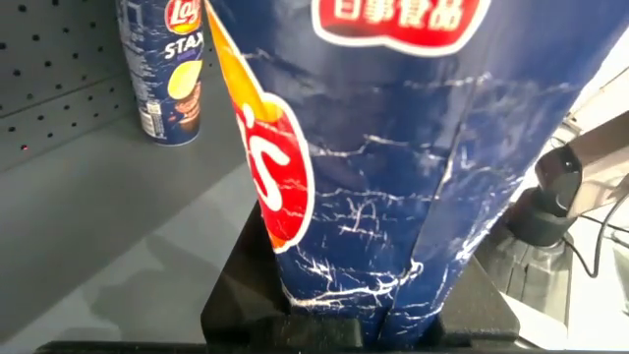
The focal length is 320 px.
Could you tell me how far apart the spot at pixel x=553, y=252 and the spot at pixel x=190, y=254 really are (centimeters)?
Roughly 39.3 cm.

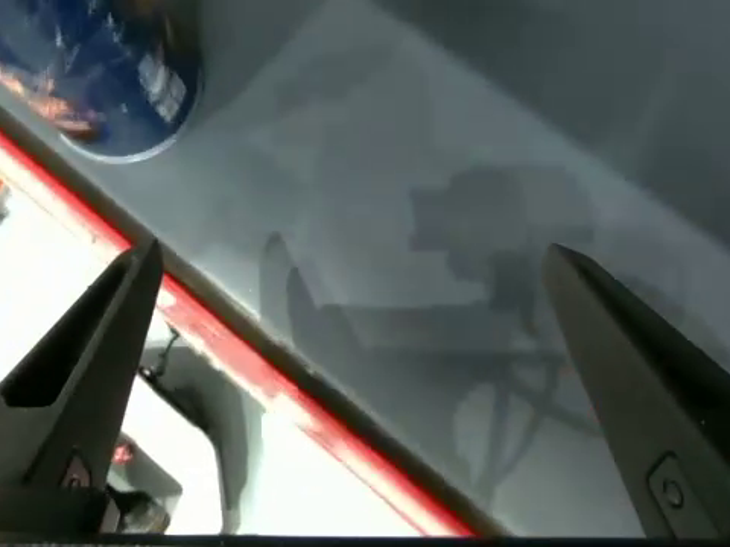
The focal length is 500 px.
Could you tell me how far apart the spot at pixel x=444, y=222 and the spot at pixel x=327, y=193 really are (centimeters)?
Roughly 5.3 cm.

